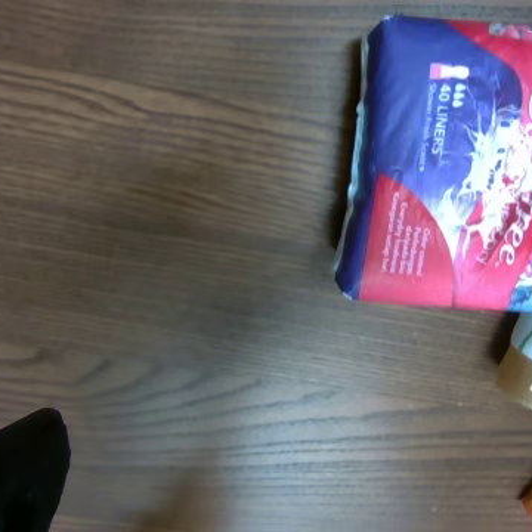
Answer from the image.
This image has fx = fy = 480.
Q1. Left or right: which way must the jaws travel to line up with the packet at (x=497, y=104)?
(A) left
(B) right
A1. B

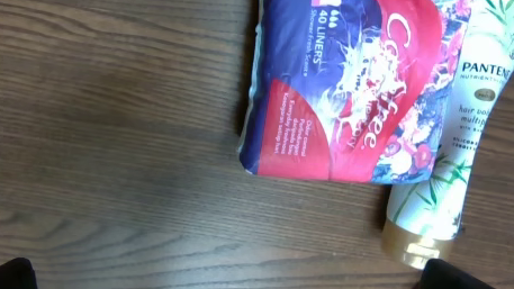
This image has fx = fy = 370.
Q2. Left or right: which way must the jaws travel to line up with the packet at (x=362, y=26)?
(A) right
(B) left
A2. A

